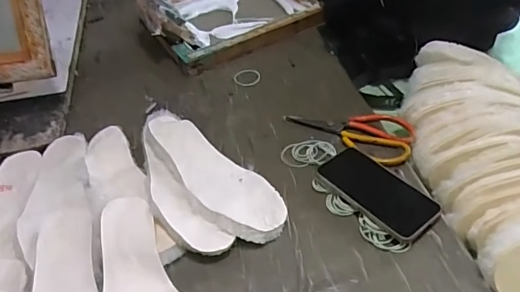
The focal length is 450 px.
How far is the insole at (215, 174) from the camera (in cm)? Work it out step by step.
Opposite edges: (148, 128), (281, 232)
True size parallel to the image plane ≈ 23.4 cm
Size in the image = √((281 − 148)² + (232 − 128)²) = 169 px
Depth = focal length × true size ÷ size in the image = 450 × 23.4 ÷ 169 = 62.3 cm
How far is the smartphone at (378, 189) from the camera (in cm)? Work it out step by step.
Opposite edges: (328, 160), (427, 227)
True size parallel to the image plane ≈ 15.6 cm
Size in the image = √((427 − 328)² + (227 − 160)²) = 120 px
Depth = focal length × true size ÷ size in the image = 450 × 15.6 ÷ 120 = 58.5 cm
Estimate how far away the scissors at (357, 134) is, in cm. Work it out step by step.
Opposite edges: (288, 115), (396, 166)
True size parallel to the image plane ≈ 18.1 cm
Size in the image = √((396 − 288)² + (166 − 115)²) = 119 px
Depth = focal length × true size ÷ size in the image = 450 × 18.1 ÷ 119 = 68.4 cm
